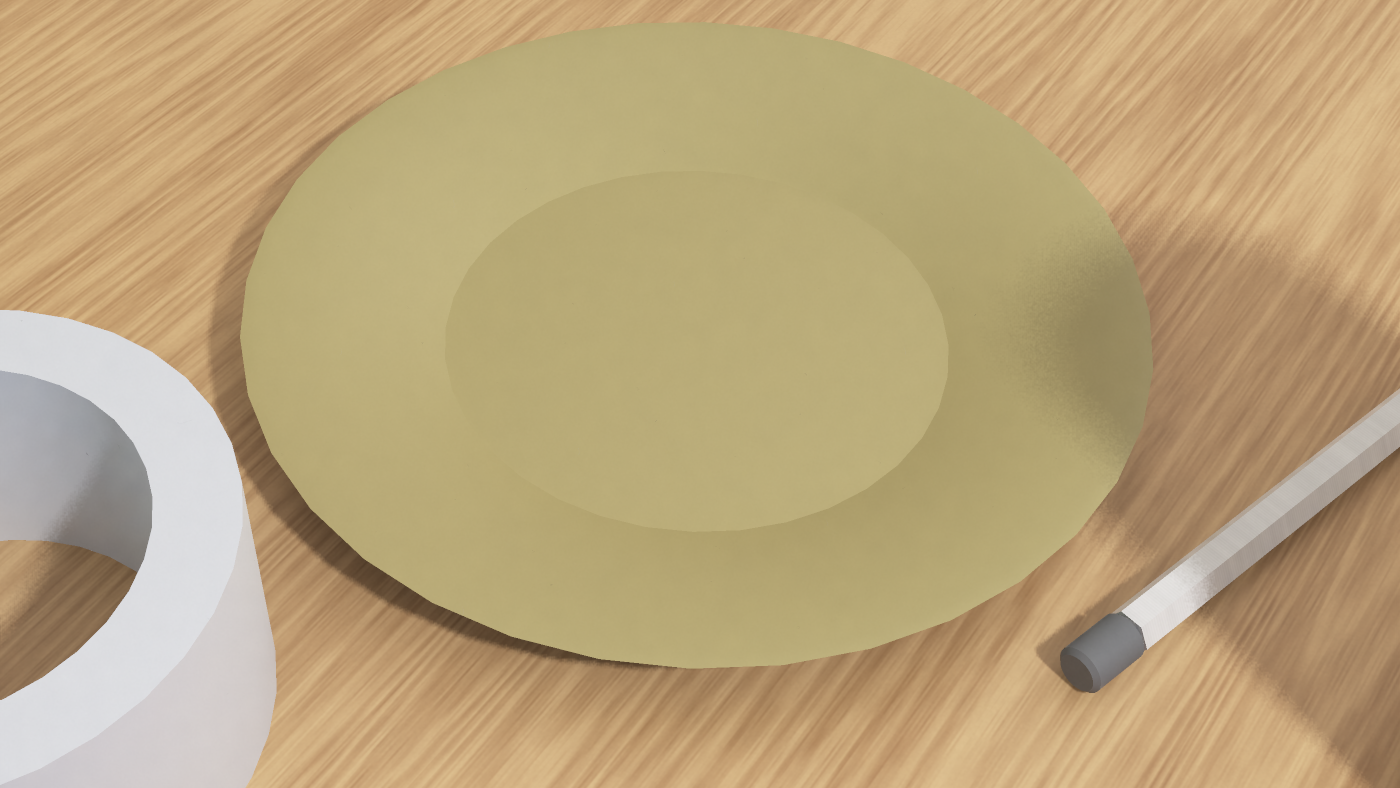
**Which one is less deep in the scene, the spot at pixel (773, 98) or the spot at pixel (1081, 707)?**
The nearer one is the spot at pixel (1081, 707).

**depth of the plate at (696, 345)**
I'd estimate 431 millimetres.

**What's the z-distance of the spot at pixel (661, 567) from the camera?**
The spot at pixel (661, 567) sits about 383 millimetres away.

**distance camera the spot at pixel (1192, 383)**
It's roughly 434 millimetres from the lens.

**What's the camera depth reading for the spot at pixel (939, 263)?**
That's 448 millimetres.

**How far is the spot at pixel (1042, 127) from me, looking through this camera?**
Roughly 491 millimetres from the viewpoint.

